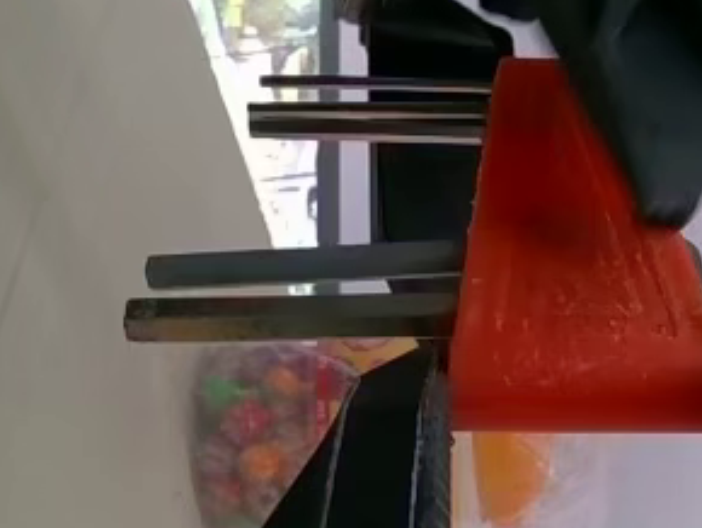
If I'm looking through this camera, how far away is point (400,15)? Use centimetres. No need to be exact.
Around 17 centimeters.
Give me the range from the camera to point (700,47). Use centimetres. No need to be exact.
Around 10 centimeters.
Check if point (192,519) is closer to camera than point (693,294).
Nope.
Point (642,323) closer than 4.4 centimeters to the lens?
Nope.
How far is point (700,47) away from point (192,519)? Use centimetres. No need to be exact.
Around 43 centimeters.
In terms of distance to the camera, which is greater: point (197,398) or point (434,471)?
Point (197,398).
